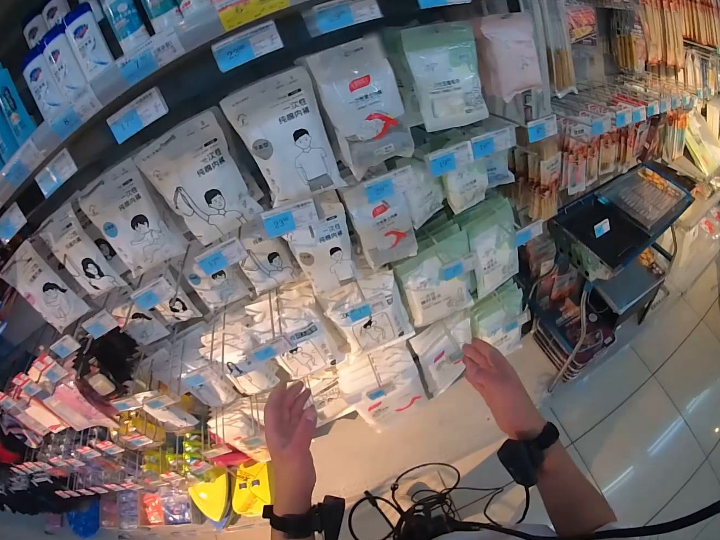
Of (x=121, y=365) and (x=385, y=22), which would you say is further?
(x=121, y=365)

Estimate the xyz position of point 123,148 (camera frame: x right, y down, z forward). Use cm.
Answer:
(-54.1, -28.5, 59.6)

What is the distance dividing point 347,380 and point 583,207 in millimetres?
987

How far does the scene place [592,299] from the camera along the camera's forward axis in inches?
43.14

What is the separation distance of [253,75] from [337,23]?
0.456 meters

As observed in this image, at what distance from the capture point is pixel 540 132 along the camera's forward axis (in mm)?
510

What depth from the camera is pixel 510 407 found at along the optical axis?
1.204 feet

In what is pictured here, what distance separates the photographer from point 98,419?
0.697 meters

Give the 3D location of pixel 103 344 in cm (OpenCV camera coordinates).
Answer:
(-71.5, 20.4, 72.2)

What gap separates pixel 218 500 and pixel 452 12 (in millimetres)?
1890

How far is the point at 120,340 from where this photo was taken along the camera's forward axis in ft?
2.465

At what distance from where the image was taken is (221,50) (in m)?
0.314

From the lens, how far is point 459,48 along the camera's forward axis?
1.416 ft

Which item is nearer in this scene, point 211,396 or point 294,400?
point 294,400

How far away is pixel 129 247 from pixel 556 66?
38.34 inches

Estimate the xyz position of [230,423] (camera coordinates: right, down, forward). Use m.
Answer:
(-0.431, 0.512, 0.984)

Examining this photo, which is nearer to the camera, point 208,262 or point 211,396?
point 208,262

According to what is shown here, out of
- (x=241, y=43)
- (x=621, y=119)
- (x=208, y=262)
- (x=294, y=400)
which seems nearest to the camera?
(x=241, y=43)

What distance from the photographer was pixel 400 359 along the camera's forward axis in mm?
1025

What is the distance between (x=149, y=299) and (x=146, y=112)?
1.020ft

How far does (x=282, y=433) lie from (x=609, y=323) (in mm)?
1284

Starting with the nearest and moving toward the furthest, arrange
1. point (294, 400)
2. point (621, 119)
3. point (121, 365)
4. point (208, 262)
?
point (294, 400), point (208, 262), point (621, 119), point (121, 365)

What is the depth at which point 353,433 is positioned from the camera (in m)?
1.232
